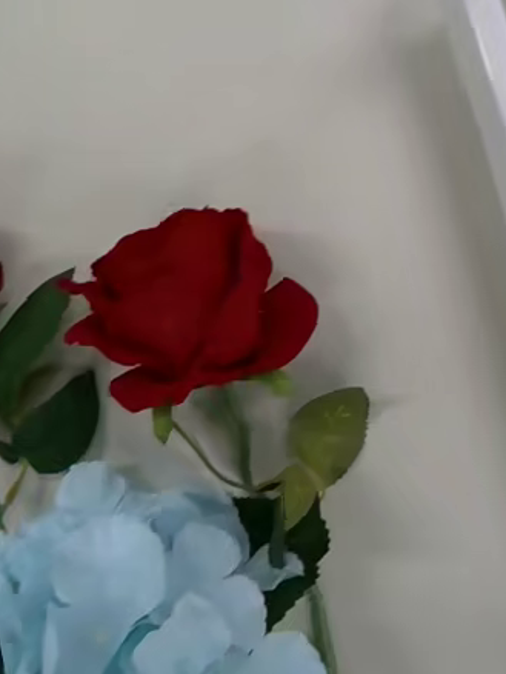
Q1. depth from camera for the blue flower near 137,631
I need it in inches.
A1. Somewhere near 8.0 in.

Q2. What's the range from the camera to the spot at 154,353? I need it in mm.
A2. Somewhere near 221 mm.

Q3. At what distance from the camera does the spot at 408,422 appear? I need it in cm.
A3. The spot at 408,422 sits about 26.1 cm away.

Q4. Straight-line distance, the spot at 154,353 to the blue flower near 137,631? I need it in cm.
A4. About 9.4 cm apart.

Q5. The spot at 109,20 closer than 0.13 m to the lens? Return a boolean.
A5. false

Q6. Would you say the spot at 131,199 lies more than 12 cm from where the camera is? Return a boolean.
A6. true

